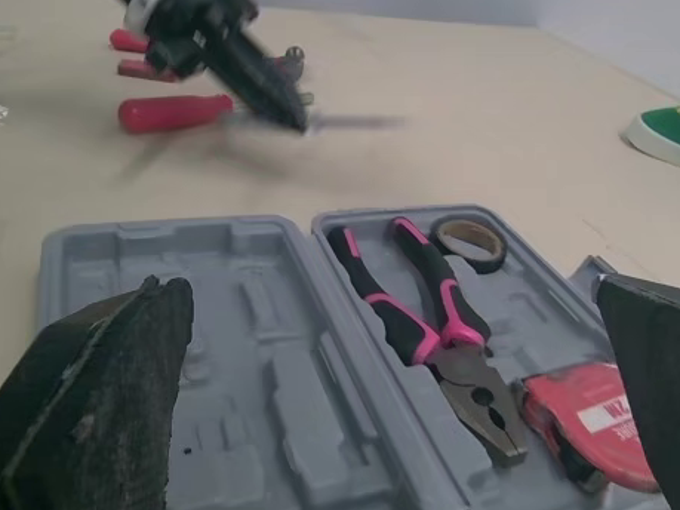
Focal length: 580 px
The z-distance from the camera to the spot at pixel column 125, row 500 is 7.0 cm.
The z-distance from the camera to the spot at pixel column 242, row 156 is 39.0 cm.
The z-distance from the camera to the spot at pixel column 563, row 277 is 28.9 cm.
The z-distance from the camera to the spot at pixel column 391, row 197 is 37.2 cm.
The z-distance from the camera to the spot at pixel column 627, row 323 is 9.1 cm.
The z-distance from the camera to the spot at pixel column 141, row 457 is 7.6 cm.
